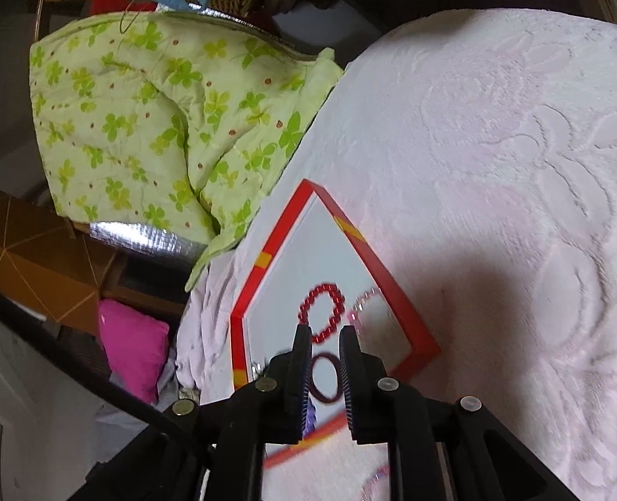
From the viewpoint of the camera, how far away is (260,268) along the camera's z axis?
1.321ft

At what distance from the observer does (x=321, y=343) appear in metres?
0.242

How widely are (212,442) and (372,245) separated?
205 millimetres

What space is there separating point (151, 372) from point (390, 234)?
0.994 m

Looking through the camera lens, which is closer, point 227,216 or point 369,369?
point 369,369

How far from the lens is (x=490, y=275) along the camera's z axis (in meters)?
0.133

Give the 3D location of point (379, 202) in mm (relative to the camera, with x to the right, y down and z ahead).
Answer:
(67, -45, 245)

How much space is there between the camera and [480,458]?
41 mm

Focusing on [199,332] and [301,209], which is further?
[199,332]

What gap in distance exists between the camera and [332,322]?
0.238 meters

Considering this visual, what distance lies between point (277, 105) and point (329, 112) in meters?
0.247

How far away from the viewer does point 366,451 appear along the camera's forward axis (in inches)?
6.19

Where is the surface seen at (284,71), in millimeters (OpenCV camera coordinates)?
(-73, -499, 629)

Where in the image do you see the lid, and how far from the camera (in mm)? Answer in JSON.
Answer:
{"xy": [404, 304], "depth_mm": 171}

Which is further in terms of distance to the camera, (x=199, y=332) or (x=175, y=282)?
(x=175, y=282)

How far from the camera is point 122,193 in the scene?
811 mm

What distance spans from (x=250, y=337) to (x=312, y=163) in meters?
0.298

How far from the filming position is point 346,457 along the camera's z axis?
0.170 meters
